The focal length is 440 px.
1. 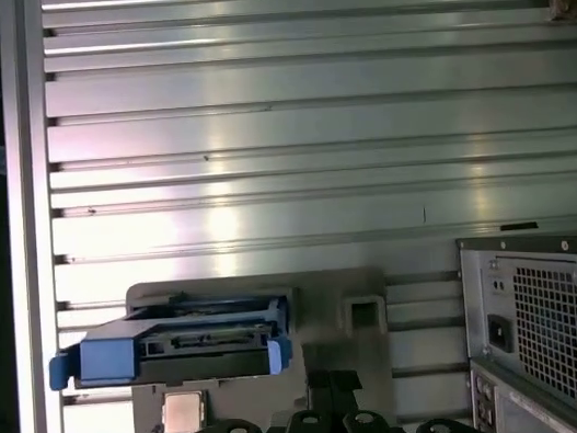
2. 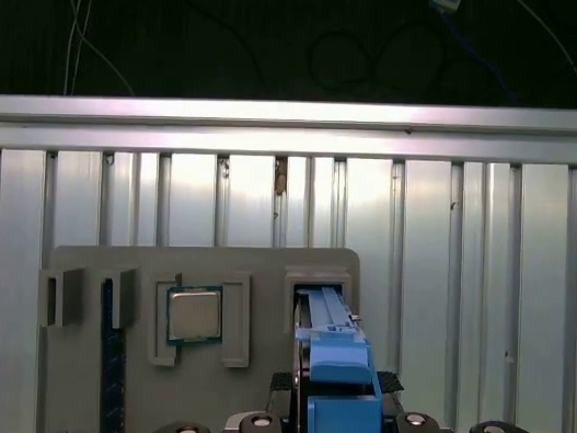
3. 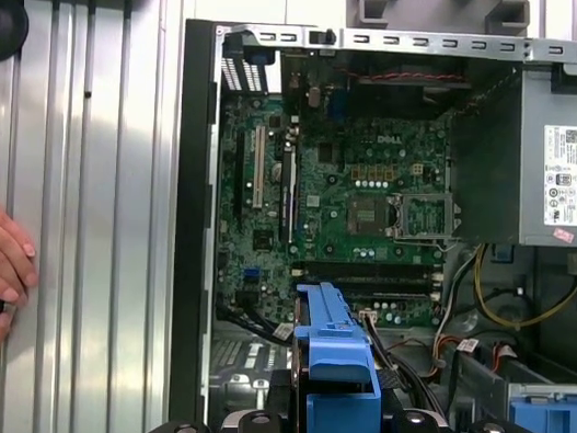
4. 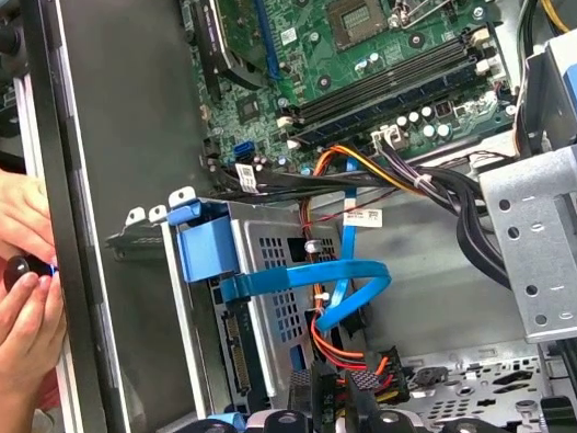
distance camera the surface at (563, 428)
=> around 5.2 in
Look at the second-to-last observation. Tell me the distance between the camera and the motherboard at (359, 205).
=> around 18.4 in
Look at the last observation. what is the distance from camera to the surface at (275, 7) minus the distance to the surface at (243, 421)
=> around 6.7 in
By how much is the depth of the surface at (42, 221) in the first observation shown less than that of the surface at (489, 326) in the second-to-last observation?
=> 3.2 in
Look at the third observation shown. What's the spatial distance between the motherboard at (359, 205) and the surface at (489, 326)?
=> around 7.5 in
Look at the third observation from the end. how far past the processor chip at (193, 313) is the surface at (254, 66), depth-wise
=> around 33.9 in
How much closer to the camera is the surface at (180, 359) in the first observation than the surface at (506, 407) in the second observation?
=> 2.8 in
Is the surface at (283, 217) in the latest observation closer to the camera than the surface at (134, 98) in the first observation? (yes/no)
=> yes
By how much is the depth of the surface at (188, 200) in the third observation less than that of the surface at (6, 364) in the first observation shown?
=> 33.9 in
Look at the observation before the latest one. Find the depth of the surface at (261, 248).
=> around 18.3 in
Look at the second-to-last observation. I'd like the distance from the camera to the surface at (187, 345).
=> around 12.1 in
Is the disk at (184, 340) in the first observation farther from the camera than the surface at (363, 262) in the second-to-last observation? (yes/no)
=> no
